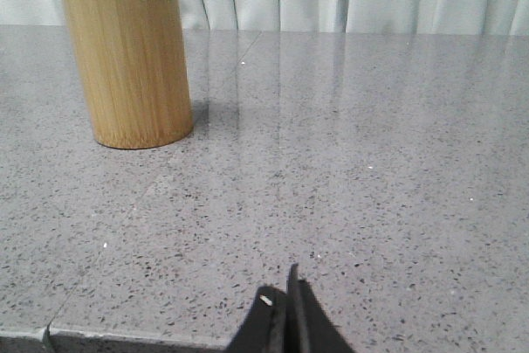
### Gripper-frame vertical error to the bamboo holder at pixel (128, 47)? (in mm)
Up: 64 mm

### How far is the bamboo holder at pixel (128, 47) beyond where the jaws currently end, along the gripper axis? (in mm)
214 mm

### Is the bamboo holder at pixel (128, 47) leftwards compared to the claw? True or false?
True

